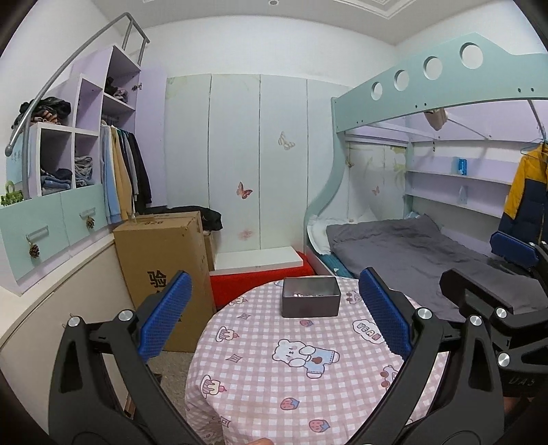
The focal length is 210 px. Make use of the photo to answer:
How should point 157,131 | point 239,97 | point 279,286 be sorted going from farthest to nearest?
point 239,97, point 157,131, point 279,286

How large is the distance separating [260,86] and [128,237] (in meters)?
1.430

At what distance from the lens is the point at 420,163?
5.653 feet

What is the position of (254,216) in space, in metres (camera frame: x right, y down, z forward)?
(-0.166, 0.044, 1.689)

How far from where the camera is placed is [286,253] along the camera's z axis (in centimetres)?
164.4

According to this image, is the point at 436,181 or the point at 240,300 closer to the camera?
the point at 240,300

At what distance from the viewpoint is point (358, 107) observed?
1249 millimetres

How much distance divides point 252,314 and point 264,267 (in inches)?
37.94

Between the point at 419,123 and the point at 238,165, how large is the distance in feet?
5.909

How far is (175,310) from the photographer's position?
0.290 ft

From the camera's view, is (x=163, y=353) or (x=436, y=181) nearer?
(x=163, y=353)

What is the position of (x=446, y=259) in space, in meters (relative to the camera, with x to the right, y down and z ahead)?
(1.083, 0.306, 0.991)

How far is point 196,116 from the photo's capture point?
1438 mm

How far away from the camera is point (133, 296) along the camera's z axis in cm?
90.5

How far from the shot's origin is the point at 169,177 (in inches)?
58.37

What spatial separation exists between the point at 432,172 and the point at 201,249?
193.6 cm

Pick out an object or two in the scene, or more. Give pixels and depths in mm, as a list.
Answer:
- small grey rectangular box (311, 297): 462 mm
- round counter (260, 376): 300 mm

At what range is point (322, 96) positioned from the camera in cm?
159.6
